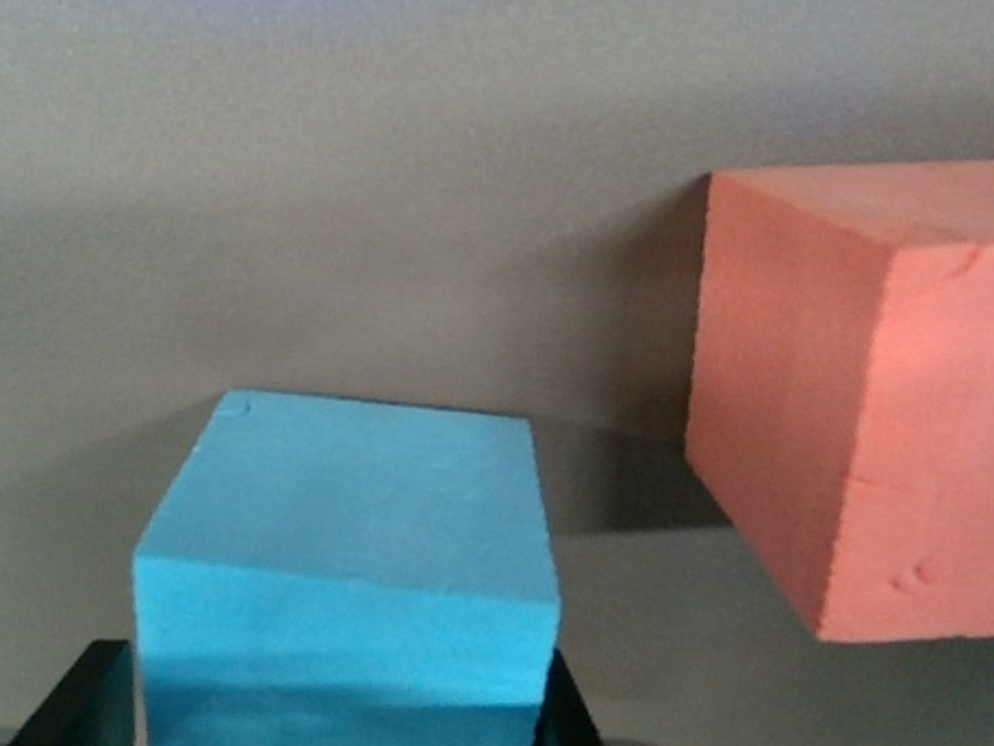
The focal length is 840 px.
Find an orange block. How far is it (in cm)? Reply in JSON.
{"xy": [893, 419], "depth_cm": 10.6}
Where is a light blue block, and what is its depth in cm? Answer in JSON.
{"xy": [350, 551], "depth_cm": 12.3}
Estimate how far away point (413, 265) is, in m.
0.16
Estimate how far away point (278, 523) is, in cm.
12.8
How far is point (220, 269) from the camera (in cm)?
15.9
